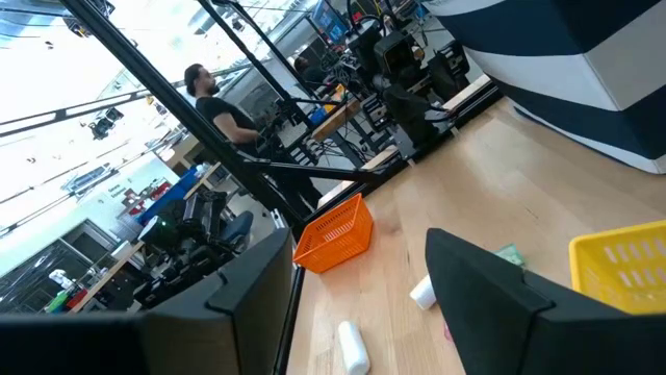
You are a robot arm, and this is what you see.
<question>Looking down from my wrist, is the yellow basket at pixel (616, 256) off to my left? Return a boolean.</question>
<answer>False</answer>
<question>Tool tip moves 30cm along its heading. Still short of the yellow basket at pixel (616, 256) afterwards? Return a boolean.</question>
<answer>False</answer>
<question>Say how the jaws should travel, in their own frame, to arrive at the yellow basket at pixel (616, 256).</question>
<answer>20.1cm right, 8.1cm down and 11.9cm forward</answer>
